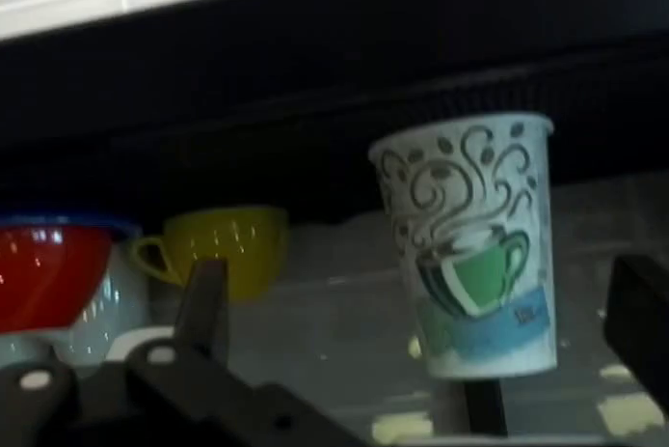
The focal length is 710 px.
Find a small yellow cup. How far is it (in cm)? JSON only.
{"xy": [244, 245], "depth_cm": 49.4}
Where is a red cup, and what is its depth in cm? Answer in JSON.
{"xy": [14, 279], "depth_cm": 34.5}
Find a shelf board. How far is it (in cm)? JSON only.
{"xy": [244, 71], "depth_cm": 26.3}
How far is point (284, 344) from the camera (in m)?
0.585
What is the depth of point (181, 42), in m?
0.270
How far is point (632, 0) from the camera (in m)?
0.235
